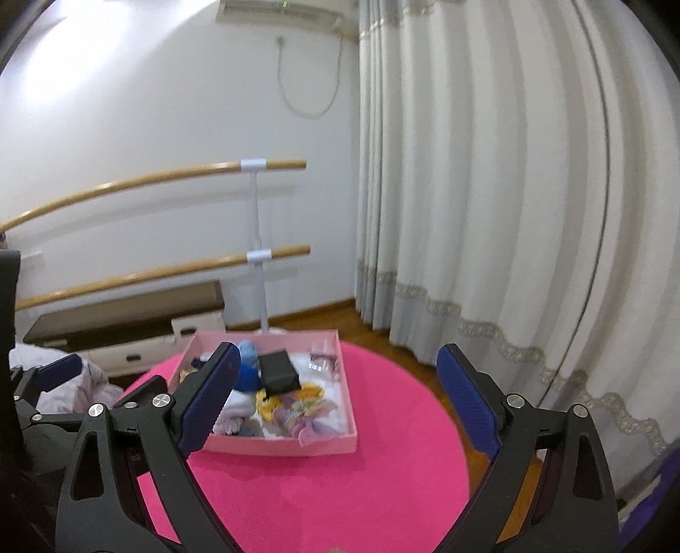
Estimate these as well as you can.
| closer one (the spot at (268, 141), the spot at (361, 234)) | spot at (268, 141) |
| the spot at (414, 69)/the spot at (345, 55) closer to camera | spot at (414, 69) |
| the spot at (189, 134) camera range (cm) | 123 |
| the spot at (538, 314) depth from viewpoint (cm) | 78 |
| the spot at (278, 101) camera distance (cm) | 140 |
